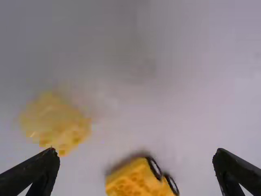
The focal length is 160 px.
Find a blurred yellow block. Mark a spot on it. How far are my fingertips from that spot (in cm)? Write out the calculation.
Where the fingertips would meet: at (134, 157), depth ≈ 9.5 cm
Blurred yellow block: at (57, 125), depth ≈ 12.2 cm
Forward = object depth - fingertip depth = 12.2 - 9.5 = 2.7 cm
Right of the fingertips ≈ -5.9 cm
Down from the fingertips ≈ -1.5 cm
Straight-line distance = √(forward² + right² + down²) = √(2.7² + (-5.9)² + (-1.5)²) = 6.7 cm
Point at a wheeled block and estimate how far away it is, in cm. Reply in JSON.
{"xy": [138, 179], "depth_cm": 16.6}
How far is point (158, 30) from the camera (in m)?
0.118
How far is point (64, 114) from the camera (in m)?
0.126
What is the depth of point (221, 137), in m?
0.195
